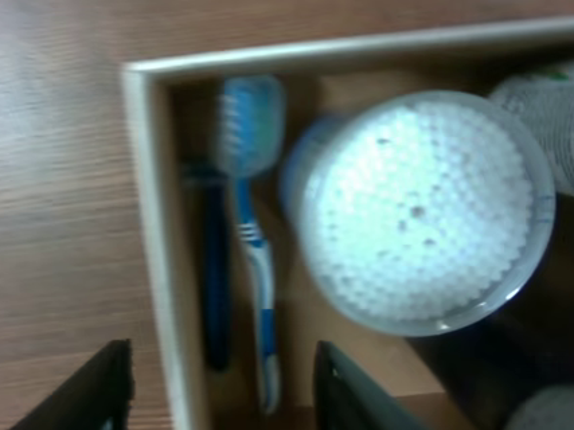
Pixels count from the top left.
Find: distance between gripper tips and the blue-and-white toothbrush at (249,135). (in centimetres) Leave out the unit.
9.2
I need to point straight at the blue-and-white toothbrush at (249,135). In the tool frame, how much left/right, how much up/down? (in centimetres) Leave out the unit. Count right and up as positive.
[0.9, 2.5]
